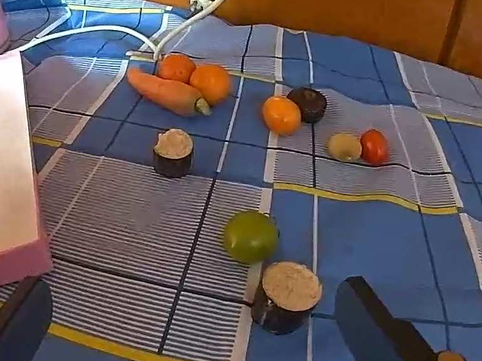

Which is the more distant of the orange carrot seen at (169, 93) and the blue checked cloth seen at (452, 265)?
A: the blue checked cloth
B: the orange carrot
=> B
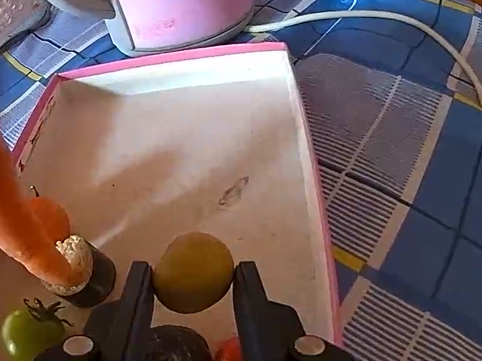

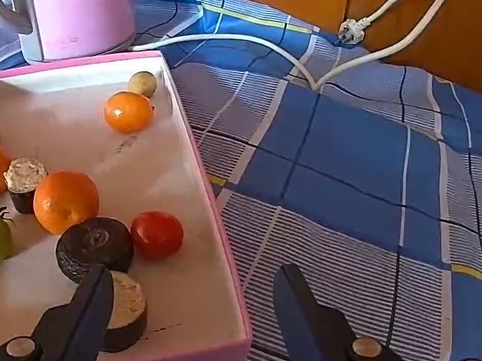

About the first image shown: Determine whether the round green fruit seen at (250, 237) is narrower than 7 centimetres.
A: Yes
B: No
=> A
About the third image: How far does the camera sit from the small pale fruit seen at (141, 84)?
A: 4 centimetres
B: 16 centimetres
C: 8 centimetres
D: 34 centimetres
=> D
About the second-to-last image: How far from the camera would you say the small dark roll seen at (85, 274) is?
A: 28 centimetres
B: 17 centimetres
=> B
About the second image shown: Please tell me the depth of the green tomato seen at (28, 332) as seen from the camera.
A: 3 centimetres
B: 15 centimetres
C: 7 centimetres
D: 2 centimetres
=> B
